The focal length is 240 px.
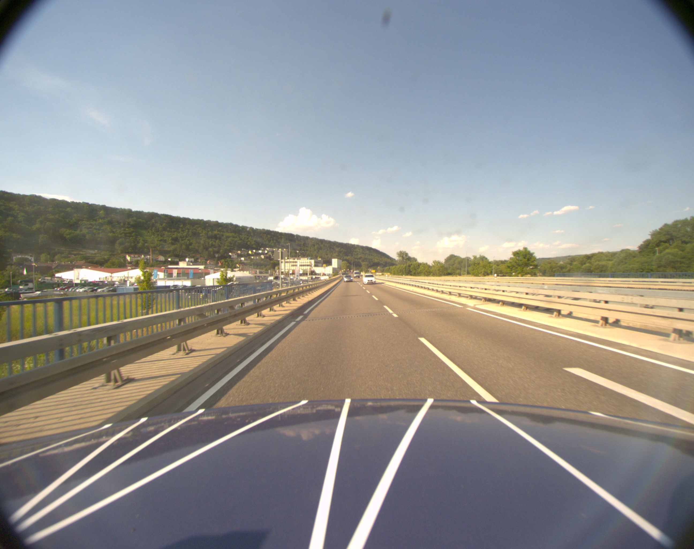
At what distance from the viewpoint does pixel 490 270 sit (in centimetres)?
6131

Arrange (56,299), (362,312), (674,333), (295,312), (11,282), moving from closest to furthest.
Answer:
(674,333) < (295,312) < (362,312) < (11,282) < (56,299)

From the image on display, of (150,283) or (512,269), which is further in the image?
(512,269)

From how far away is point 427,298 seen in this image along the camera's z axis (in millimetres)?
17532

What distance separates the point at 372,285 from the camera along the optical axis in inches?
1525

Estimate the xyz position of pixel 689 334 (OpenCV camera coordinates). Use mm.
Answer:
(5973, 1004, 4261)

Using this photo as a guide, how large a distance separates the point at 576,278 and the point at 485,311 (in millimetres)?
15258

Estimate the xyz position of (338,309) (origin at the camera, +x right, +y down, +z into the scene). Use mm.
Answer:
(-457, 1563, 11810)

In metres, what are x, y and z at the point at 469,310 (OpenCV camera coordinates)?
(5.59, 1.51, 11.23)

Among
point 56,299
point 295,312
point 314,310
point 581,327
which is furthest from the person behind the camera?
point 56,299

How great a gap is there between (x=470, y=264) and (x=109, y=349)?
70648mm

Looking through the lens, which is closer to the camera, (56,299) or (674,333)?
(674,333)

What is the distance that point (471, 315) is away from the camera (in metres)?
10.3

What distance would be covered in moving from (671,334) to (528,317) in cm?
413

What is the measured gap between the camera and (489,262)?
6201cm

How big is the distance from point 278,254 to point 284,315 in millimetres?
6827

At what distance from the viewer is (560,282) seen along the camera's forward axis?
1976 cm

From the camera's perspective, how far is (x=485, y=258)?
62207mm

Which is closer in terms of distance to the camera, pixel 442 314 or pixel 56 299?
pixel 442 314

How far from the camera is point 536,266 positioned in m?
45.2

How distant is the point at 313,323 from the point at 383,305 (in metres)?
6.97

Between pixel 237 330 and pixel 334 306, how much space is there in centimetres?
646

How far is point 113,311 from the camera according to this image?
446 centimetres
